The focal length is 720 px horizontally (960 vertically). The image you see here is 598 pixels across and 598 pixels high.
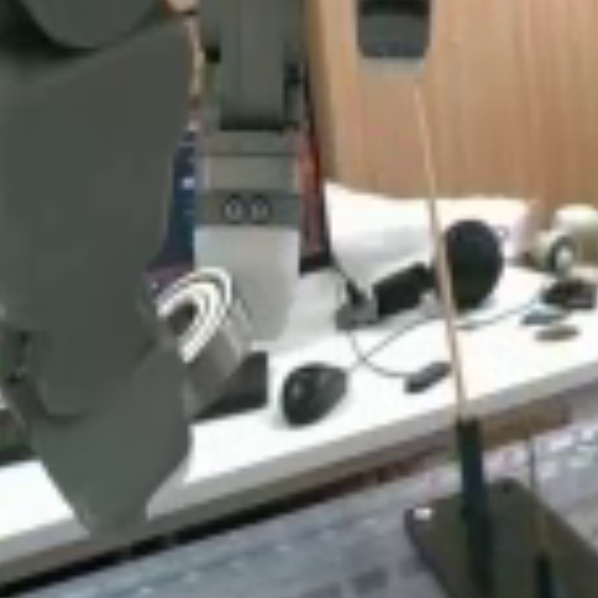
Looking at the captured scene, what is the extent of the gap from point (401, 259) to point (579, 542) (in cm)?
84.4

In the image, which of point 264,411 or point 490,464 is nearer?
point 490,464

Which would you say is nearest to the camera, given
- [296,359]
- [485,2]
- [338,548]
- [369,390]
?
[338,548]

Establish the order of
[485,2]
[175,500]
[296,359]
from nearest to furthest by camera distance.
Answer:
[175,500] < [296,359] < [485,2]

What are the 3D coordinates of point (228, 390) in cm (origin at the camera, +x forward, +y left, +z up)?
(88.7, 8.4, -8.2)

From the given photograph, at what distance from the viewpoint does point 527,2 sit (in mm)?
2722

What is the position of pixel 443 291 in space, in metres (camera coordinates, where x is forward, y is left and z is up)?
(0.375, -0.076, 0.003)

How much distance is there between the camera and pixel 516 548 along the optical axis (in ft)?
1.141

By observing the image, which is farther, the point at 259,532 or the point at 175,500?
the point at 175,500

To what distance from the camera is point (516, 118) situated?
275.7 centimetres

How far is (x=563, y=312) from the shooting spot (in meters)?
0.953

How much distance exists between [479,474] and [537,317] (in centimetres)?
63.4

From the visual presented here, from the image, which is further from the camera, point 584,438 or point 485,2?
point 485,2

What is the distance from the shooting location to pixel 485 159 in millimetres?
2743

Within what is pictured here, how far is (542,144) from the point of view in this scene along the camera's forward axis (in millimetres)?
2792

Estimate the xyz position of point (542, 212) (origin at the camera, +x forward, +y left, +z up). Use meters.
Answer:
(2.819, -0.980, 0.261)

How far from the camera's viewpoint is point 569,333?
0.878 metres

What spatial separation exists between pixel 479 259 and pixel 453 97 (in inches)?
69.34

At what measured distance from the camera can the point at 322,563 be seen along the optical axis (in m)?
0.388

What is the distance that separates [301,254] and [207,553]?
0.652m

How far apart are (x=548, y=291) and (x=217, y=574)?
75.9 cm

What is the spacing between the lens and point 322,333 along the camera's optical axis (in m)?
1.111
